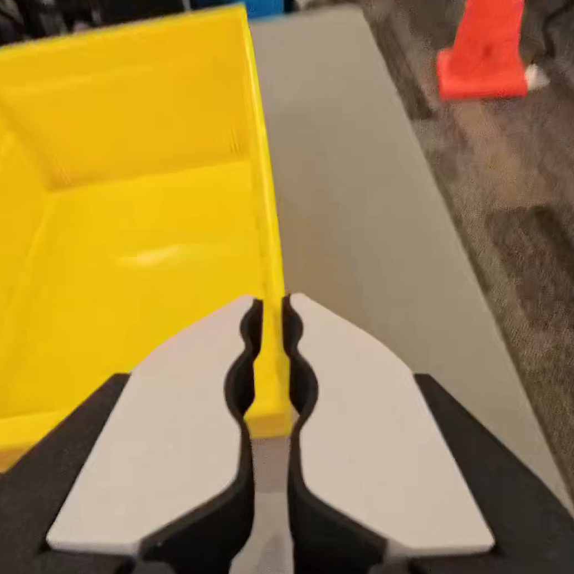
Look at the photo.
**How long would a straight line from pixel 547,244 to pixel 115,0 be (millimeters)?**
Just about 1392 mm.

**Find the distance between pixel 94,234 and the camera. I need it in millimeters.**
About 358 mm from the camera.

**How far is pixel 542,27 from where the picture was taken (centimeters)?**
That's 201.3 cm.

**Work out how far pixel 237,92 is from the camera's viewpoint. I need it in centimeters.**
36.8 cm or so.

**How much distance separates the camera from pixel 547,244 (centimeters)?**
Maybe 122.7 cm.

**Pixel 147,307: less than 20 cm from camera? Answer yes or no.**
no

